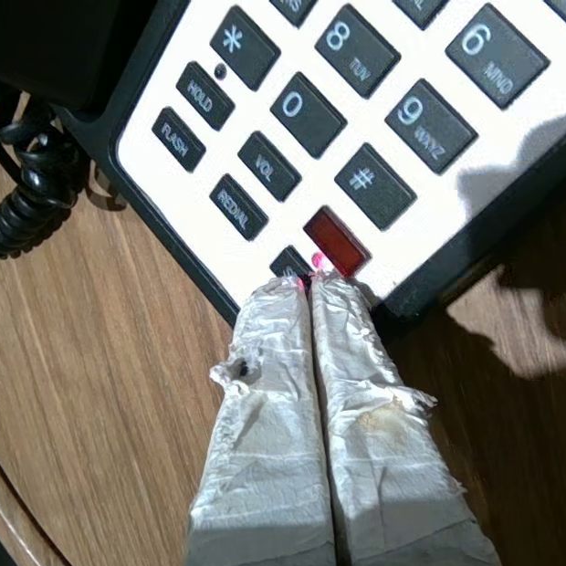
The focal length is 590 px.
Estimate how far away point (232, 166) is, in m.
0.133
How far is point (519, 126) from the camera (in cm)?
9.9
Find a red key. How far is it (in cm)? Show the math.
Position in the image: (338, 240)
Opposite edges: (313, 216), (359, 269)
Span in the image = sqrt((359 - 313)^2 + (269 - 216)^2) = 70 px
Physical span: about 1.5 cm
Depth = focal length * physical span / span in the image = 590 * 1.5 / 70 = 12.6 cm
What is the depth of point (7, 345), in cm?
23.7
